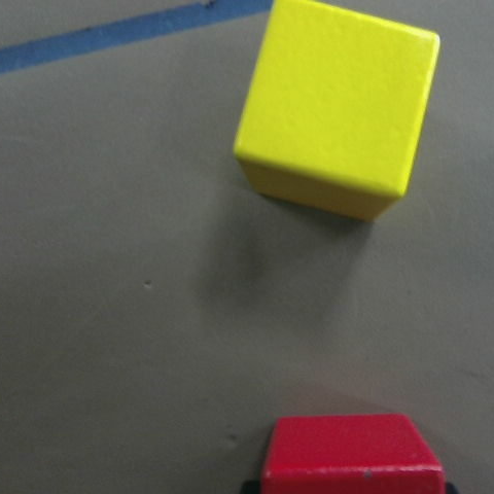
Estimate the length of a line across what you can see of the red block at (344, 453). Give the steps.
Physical size ≈ 4.6 cm
Edge pixels: (269, 453), (432, 453)
Apparent size = 432 - 269 = 163 px
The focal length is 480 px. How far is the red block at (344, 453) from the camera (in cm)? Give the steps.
Distance from the camera = focal length × physical size / apparent size = 480 × 4.6 / 163 = 13.5 cm
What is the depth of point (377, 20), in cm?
13.6
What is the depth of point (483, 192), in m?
0.183
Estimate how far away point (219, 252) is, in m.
0.178
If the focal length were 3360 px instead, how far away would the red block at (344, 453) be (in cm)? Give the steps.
Distance from the camera = focal length × physical size / apparent size = 3360 × 4.6 / 163 = 94.8 cm
